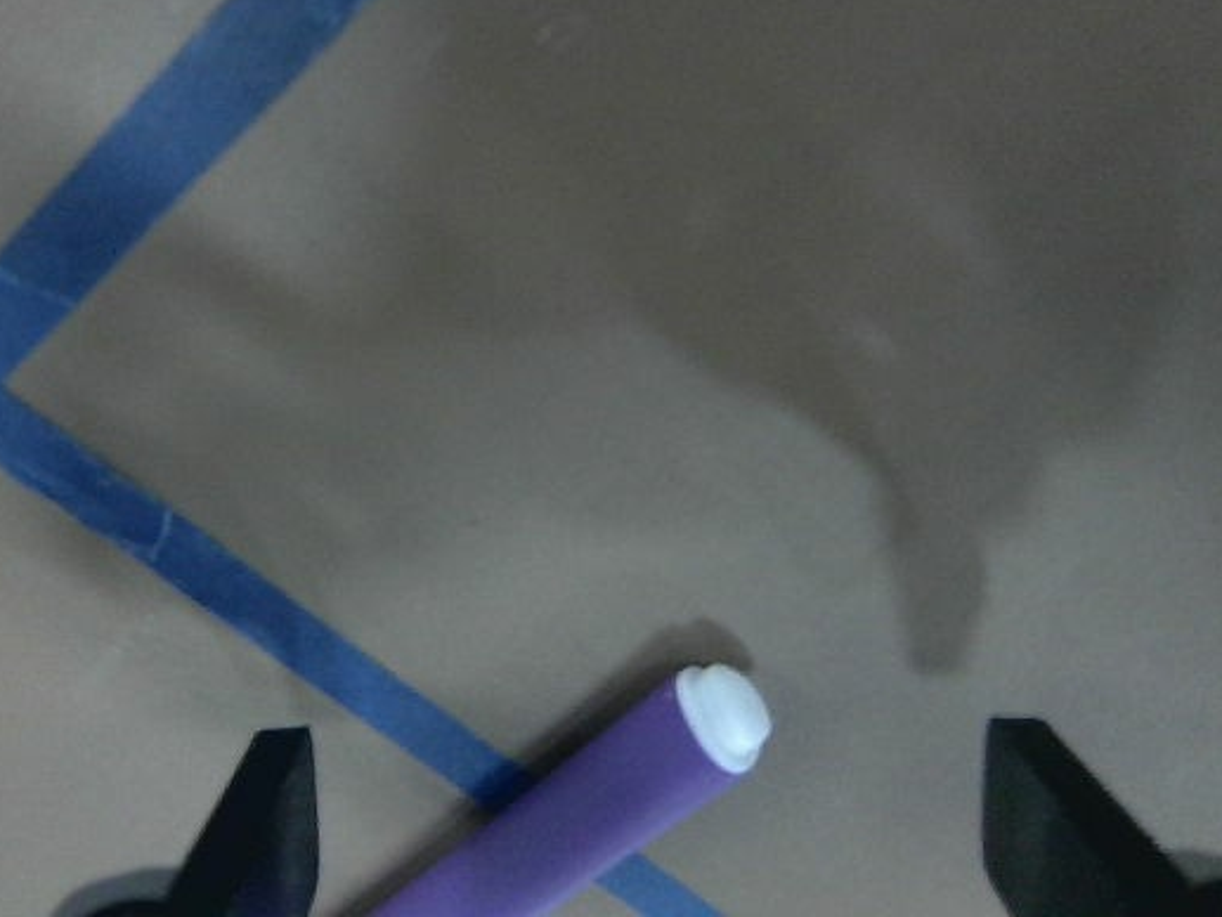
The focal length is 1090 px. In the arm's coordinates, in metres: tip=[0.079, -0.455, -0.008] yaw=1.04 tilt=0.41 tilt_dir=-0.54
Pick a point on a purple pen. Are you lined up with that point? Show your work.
Purple pen: pixel (587, 804)
Going straight down, the gripper lands at: (641, 746)
Gap right in the image ≈ -0.008 m
Gap up in the image ≈ -0.001 m
Image right, in the arm's axes = (cos(yaw), sin(yaw)) = (cos(1.04), sin(1.04)) = (0.506, 0.862)
Image up, in the arm's axes = (-sin(yaw), cos(yaw)) = (-0.862, 0.506)
Move = gap right · image right + gap up · image up = -0.008 · (0.506, 0.862) + (-0.001) · (-0.862, 0.506) = (-0.003, -0.007) m
Target = tip + move = (0.079, -0.455) + (-0.003, -0.007) = (0.076, -0.462) m
Distance to move = √((-0.003)² + (-0.007)²) = 0.008 m
Lined up (within 0.02 m)? 0.008 < 0.02, so yes
